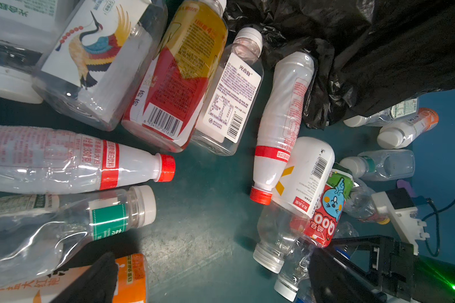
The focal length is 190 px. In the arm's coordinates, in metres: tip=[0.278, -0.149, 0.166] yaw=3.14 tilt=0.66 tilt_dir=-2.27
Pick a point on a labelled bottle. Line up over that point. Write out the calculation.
Labelled bottle: at (162, 112)
Going straight down, the gripper lands at: (153, 193)
Error right in the image ≈ -0.004 m
Error up in the image ≈ 0.080 m
Image right, in the arm's axes = (cos(yaw), sin(yaw)) = (cos(3.14), sin(3.14)) = (-1.000, 0.002)
Image up, in the arm's axes = (-sin(yaw), cos(yaw)) = (-0.002, -1.000)
Move = error right · image right + error up · image up = -0.004 · (-1.000, 0.002) + 0.080 · (-0.002, -1.000) = (0.004, -0.080) m
Goal = tip + move = (0.278, -0.149) + (0.004, -0.080) = (0.282, -0.229) m
Distance to move = √(0.004² + (-0.080)²) = 0.080 m
Lined up before moving (within 0.02 m)? 0.080 ≥ 0.02, so no
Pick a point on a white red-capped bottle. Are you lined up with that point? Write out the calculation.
White red-capped bottle: at (295, 69)
Going straight down, the gripper lands at: (153, 193)
Error right in the image ≈ 0.177 m
Error up in the image ≈ 0.151 m
Image right, in the arm's axes = (cos(yaw), sin(yaw)) = (cos(3.14), sin(3.14)) = (-1.000, 0.002)
Image up, in the arm's axes = (-sin(yaw), cos(yaw)) = (-0.002, -1.000)
Move = error right · image right + error up · image up = 0.177 · (-1.000, 0.002) + 0.151 · (-0.002, -1.000) = (-0.177, -0.151) m
Goal = tip + move = (0.278, -0.149) + (-0.177, -0.151) = (0.101, -0.300) m
Distance to move = √((-0.177)² + (-0.151)²) = 0.233 m
Lined up (within 0.02 m)? 0.233 ≥ 0.02, so no
